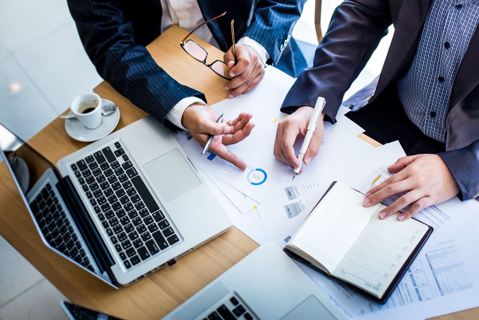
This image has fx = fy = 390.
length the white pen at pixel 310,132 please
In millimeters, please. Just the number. 157
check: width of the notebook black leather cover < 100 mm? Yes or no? No
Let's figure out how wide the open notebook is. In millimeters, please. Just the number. 188
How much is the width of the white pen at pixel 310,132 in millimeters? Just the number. 13
